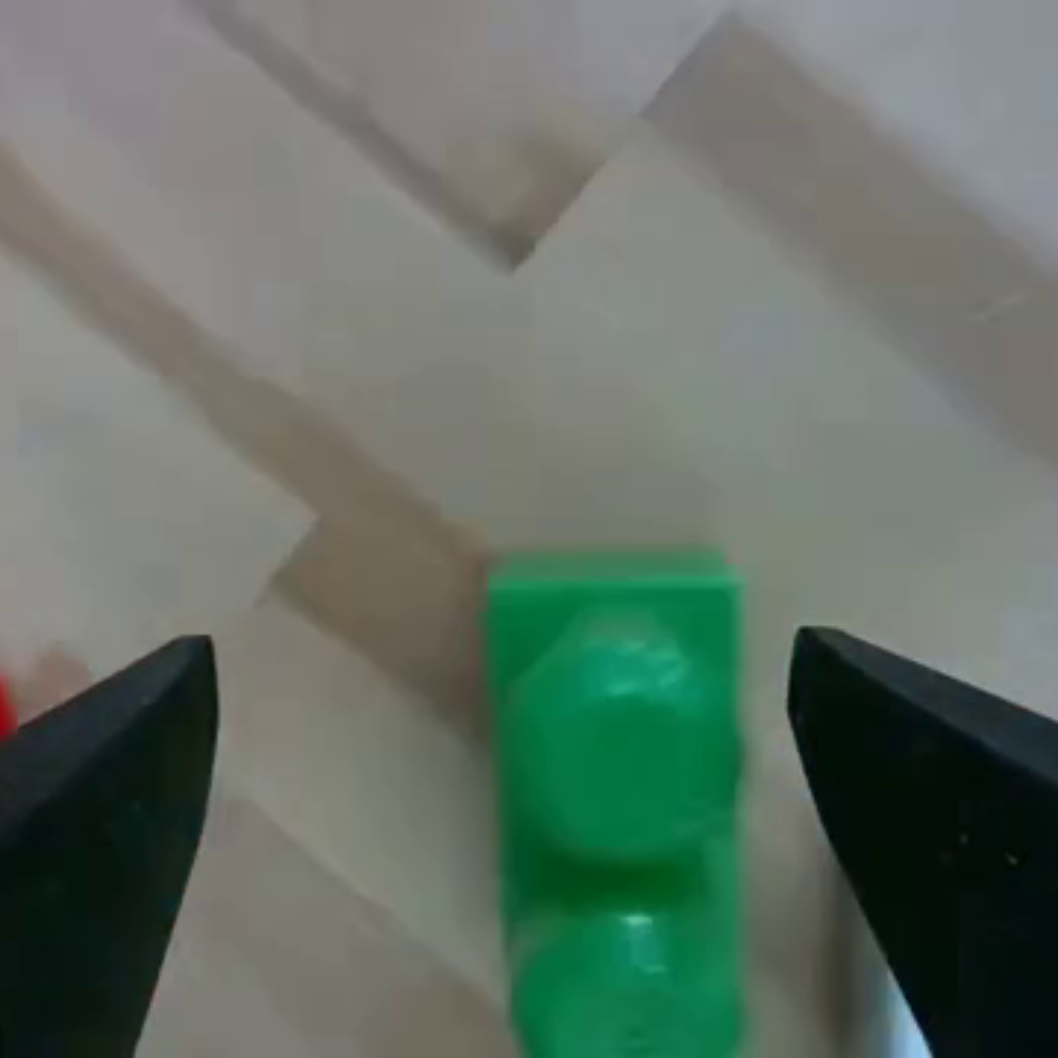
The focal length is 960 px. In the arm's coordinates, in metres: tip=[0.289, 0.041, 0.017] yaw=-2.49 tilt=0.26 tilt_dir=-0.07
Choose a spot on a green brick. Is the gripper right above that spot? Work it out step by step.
Green brick: pixel (612, 771)
Spot straight below the gripper: (531, 689)
Gap right in the image ≈ 0.009 m
Gap up in the image ≈ -0.006 m
Image right, in the arm's axes = (cos(yaw), sin(yaw)) = (cos(-2.49), sin(-2.49)) = (-0.795, -0.606)
Image up, in the arm's axes = (-sin(yaw), cos(yaw)) = (0.606, -0.795)
Move = gap right * image right + gap up * image up = 0.009 * (-0.795, -0.606) + (-0.006) * (0.606, -0.795) = (-0.011, -0.001) m
New position = tip + move = (0.289, 0.041) + (-0.011, -0.001) = (0.278, 0.040) m
Distance to move = sqrt((-0.011)^2 + (-0.001)^2) = 0.011 m
Lined up (within 0.02 m)? 0.011 < 0.02, so yes
